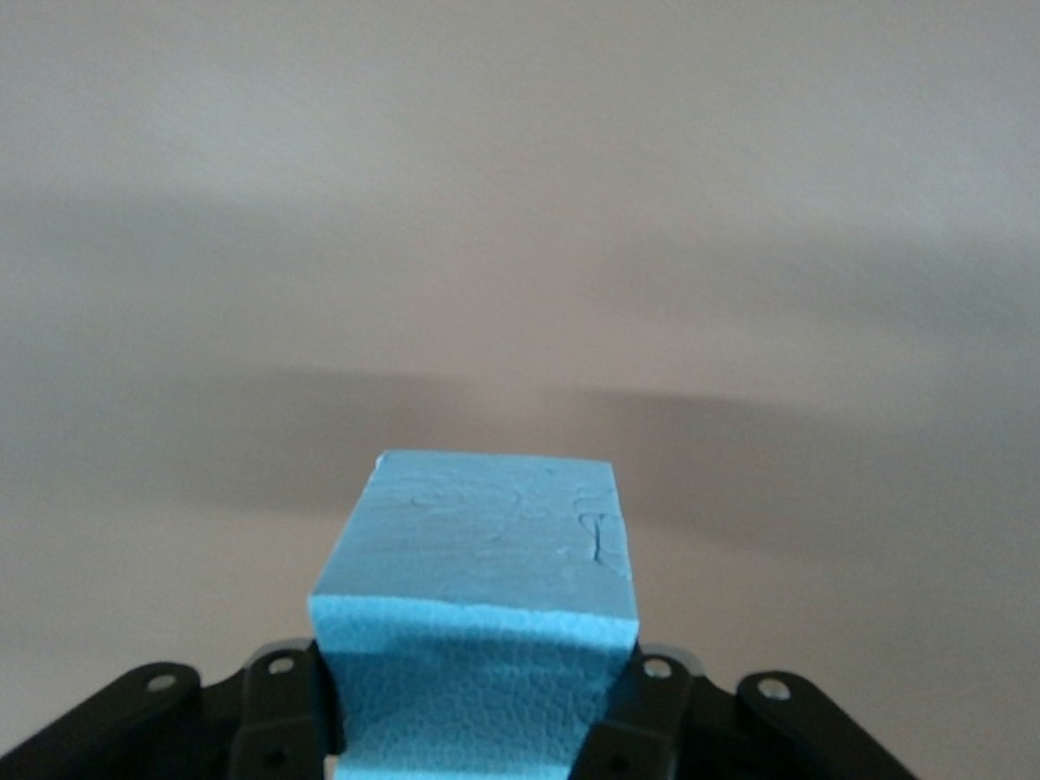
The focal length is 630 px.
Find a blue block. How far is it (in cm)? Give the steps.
Pixel: (475, 618)
Endpoints: (311, 615), (636, 615)
Size in pixels = 636 - 311 = 325 px
True size ≈ 6.0 cm
Distance from the camera = focal length * true size / size in pixels = 630 * 6.0 / 325 = 11.6 cm
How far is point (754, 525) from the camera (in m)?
0.287
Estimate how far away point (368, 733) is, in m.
0.126
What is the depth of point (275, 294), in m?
0.275
